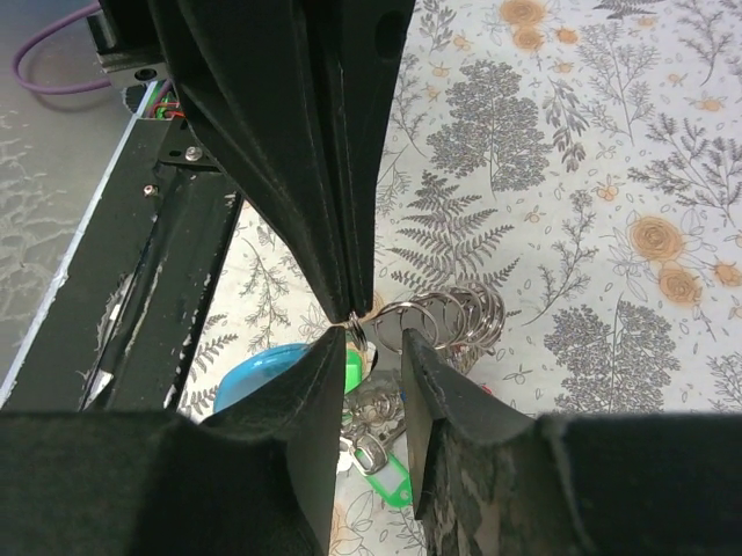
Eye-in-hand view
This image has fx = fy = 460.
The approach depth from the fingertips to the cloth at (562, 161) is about 0.244 metres.
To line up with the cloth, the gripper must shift right.
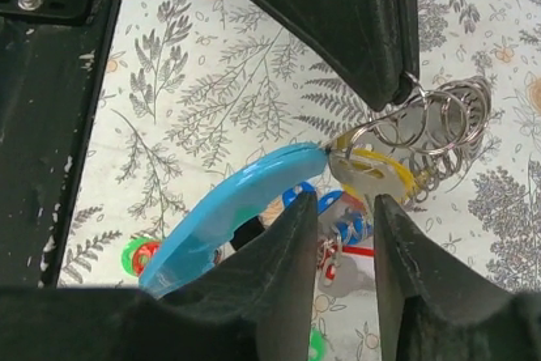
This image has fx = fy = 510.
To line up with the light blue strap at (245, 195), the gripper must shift left.
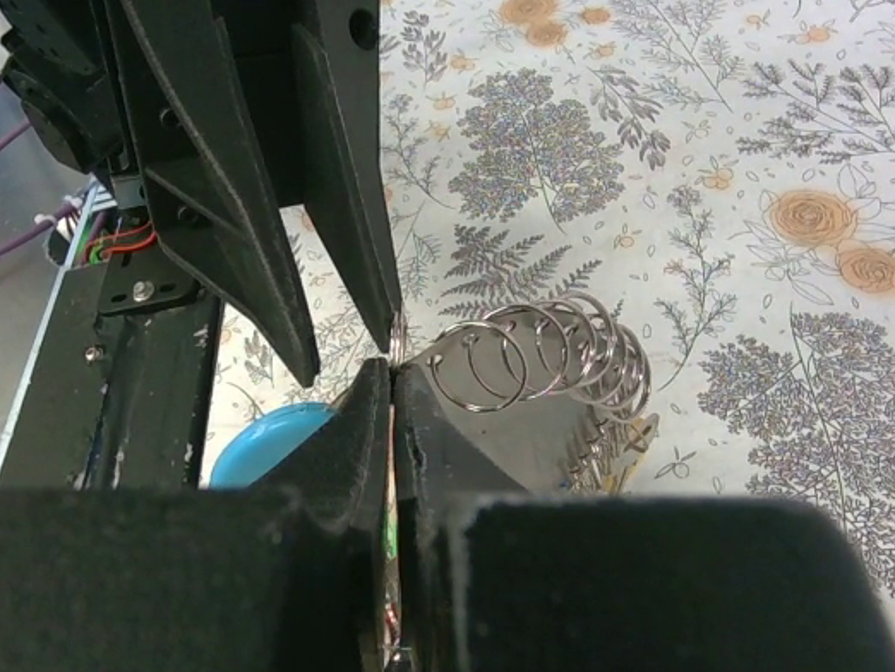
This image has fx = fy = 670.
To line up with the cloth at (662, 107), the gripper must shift right.
